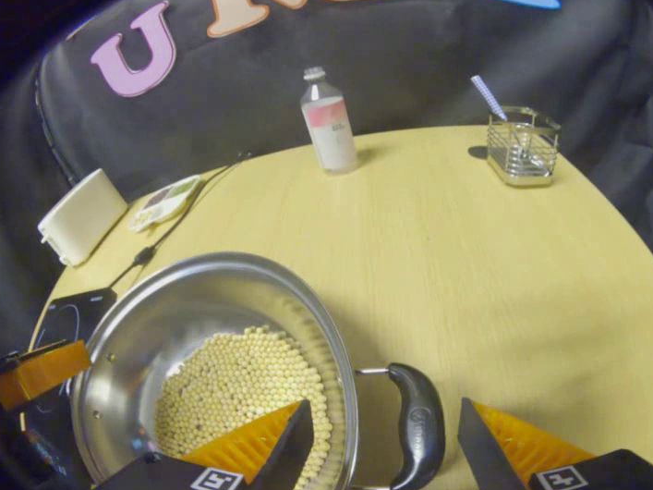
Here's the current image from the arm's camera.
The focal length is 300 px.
- I want to know how far the surface at <211, 154> is from the surface at <308, 486>. Measure in centimeters.
- Approx. 71.2 centimetres
- Does the surface at <196, 97> appear deeper in the image than the surface at <439, 191>? Write 1 for yes and 0 for no.
- 1
- Please report the distance between the lens and the surface at <295, 139>. Measure in centimeters.
- Approx. 60.1 centimetres
- Depth of the surface at <211, 154> from the viewer? Measure in centimeters.
- Approx. 64.7 centimetres
